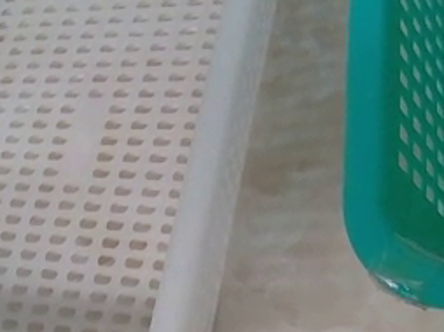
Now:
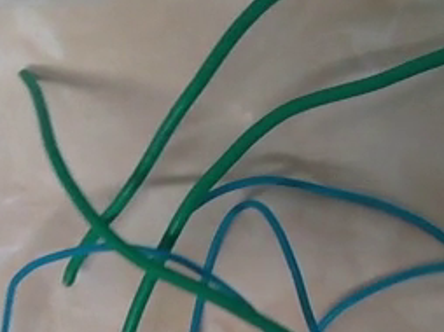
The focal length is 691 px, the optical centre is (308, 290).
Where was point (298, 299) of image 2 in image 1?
out of view
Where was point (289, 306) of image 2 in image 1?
out of view
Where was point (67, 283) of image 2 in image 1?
out of view
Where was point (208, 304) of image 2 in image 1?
out of view
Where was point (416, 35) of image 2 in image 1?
out of view
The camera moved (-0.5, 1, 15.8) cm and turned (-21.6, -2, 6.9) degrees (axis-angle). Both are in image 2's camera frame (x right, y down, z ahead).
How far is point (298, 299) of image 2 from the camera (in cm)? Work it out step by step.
Same point in image 1: out of view, so can't triangulate
Estimated depth ≈ 15.7 cm
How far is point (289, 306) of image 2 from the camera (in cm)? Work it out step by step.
Same point in image 1: out of view, so can't triangulate
Estimated depth ≈ 15.8 cm
